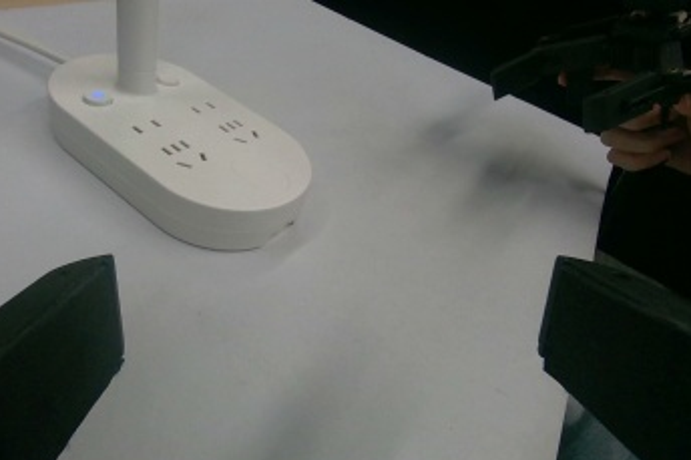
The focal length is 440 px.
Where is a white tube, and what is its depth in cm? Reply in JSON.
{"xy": [133, 65], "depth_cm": 25.2}
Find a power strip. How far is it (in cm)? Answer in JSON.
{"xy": [207, 167], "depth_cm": 23.3}
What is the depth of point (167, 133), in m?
0.25
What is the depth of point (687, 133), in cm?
31.8
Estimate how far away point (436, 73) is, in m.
0.53
